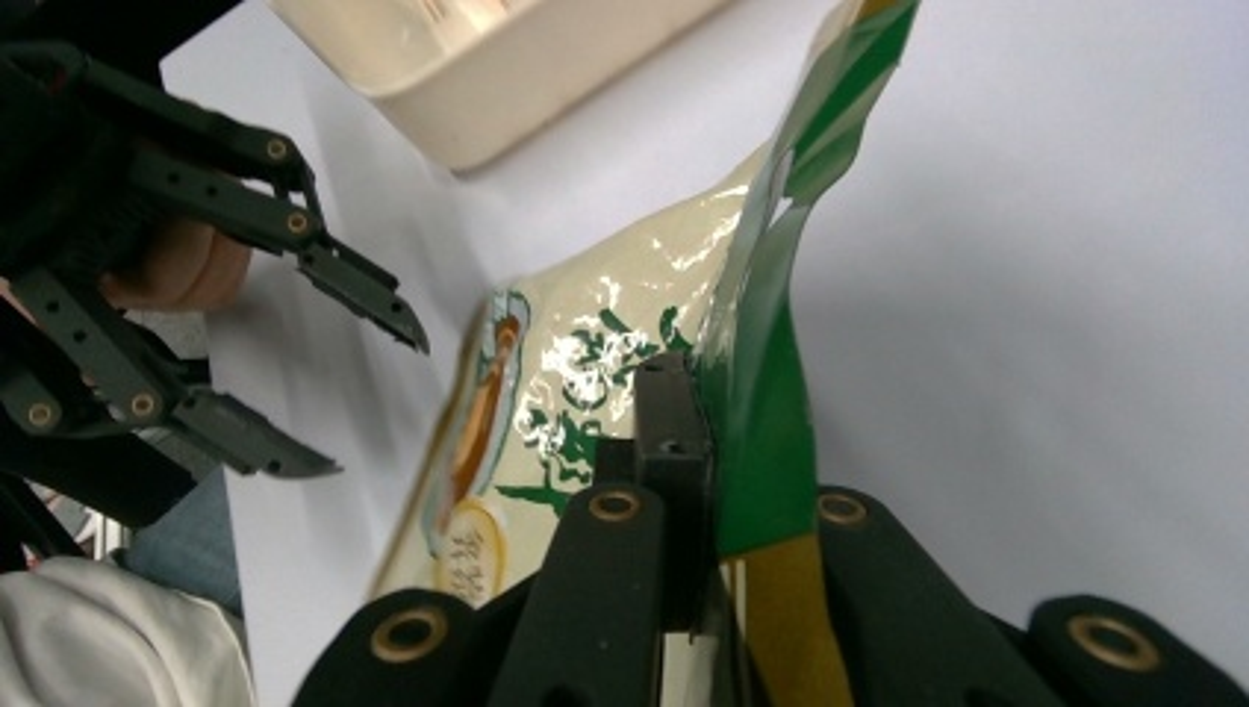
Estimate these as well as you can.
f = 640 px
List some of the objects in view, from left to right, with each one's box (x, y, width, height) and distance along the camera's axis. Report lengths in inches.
- white cloth: [0, 557, 253, 150]; 12.7 in
- beige plastic bin: [268, 0, 463, 171]; 8.7 in

